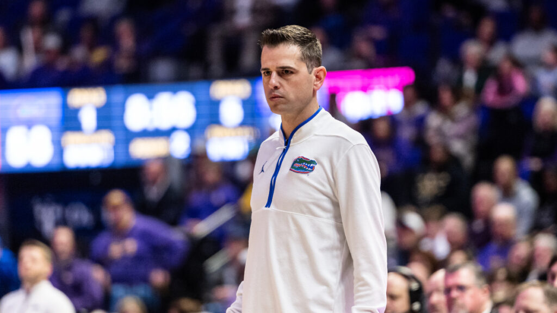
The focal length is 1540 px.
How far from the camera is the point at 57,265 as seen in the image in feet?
55.8

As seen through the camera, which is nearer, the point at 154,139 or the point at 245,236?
the point at 245,236

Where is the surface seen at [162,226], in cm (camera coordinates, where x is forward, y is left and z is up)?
(1803, 136, -82)

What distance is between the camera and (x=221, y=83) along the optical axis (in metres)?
21.7

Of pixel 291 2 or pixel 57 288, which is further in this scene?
pixel 291 2

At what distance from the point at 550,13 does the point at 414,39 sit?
203 centimetres

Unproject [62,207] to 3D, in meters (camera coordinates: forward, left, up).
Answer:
(22.27, 3.12, -0.74)

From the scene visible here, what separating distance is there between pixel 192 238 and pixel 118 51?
21.2ft

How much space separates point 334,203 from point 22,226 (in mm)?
17787

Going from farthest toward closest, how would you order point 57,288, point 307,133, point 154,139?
1. point 154,139
2. point 57,288
3. point 307,133

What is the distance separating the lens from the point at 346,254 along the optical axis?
5.20 metres

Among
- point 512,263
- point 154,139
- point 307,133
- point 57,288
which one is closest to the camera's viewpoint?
point 307,133

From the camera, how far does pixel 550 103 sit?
16.9m

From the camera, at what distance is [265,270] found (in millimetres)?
5227

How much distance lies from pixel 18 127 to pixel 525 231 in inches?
354

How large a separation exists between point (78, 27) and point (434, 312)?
17.7 metres

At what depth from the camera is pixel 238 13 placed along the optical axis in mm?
24437

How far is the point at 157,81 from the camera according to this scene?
22.0m

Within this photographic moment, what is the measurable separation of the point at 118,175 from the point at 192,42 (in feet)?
12.0

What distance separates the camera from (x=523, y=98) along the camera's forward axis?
18281 mm

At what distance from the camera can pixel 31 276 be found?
1263 centimetres

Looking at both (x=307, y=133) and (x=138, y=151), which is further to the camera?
(x=138, y=151)

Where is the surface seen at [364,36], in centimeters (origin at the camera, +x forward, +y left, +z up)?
(2255, -126, 176)
